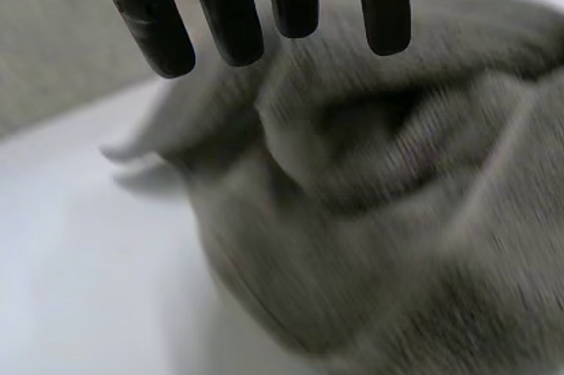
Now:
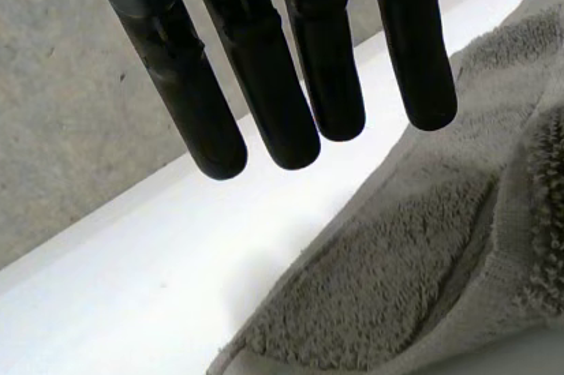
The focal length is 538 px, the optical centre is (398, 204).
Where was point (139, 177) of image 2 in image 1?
[75, 106]
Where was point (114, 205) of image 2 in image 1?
[47, 132]
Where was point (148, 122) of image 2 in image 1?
[91, 52]
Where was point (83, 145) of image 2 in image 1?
[19, 64]
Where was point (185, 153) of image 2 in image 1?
[126, 90]
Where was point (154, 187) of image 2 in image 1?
[94, 123]
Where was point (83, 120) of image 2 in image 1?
[22, 39]
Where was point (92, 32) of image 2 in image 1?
out of view
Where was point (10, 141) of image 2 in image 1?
out of view
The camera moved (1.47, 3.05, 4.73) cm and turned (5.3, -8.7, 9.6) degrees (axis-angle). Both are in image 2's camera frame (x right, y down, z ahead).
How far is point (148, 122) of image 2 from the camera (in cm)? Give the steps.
Match in image 1: (91, 52)
Lens distortion: small
Without the rotation = (91, 52) rotated by (-5.3, 8.7, -9.6) degrees = (180, 155)
Disparity in y = 155 - 122 = 33 px
Pixels from centre = 155 - 204 = -49 px
Depth = (focal length * move down - pixels from centre * move ahead) / disparity = (538 * 3.05 - (-49) * 4.73) / 33 = (1640.9 - (-231.77)) / 33 = 1872.67 / 33 = 56.7 cm
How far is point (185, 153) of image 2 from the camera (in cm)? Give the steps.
Match in image 1: (126, 90)
Lens distortion: small
Without the rotation = (126, 90) rotated by (-5.3, 8.7, -9.6) degrees = (214, 183)
Disparity in y = 183 - 153 = 30 px
Pixels from centre = 183 - 204 = -21 px
Depth = (focal length * move down - pixels from centre * move ahead) / disparity = (538 * 3.05 - (-21) * 4.73) / 30 = (1640.9 - (-99.33)) / 30 = 1740.23 / 30 = 58.0 cm
